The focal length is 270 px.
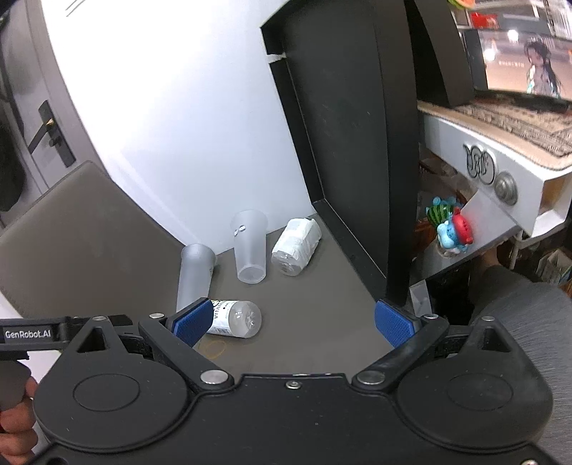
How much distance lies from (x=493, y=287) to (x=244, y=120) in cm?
58.5

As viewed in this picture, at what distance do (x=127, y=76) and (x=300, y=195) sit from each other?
50.9cm

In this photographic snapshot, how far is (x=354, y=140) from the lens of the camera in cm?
33.6

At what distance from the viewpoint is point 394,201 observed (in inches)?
9.59

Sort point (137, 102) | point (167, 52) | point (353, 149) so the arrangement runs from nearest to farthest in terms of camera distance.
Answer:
point (353, 149)
point (167, 52)
point (137, 102)

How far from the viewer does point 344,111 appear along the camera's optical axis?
1.061ft

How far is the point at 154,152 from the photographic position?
0.544m

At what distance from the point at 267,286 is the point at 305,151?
0.967 feet

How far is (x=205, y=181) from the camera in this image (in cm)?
60.0

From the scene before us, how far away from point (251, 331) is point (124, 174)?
19.71 inches

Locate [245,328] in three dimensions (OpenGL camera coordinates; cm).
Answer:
(-7.6, -14.2, -40.7)

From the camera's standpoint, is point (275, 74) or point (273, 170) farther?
point (273, 170)

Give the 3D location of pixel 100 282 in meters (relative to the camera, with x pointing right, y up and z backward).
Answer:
(-0.347, -0.078, -0.386)

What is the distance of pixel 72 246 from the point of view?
1.180 ft

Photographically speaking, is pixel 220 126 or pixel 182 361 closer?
pixel 182 361

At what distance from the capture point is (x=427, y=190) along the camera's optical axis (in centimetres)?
42.0

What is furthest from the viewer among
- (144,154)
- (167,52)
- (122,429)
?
(144,154)

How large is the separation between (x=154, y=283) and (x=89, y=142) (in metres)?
0.410

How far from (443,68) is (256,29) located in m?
0.403

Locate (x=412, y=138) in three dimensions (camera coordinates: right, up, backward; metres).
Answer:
(0.107, 0.091, -0.211)

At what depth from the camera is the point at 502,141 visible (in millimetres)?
123

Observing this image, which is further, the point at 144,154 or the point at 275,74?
the point at 144,154

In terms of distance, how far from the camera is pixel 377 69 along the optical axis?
195 mm
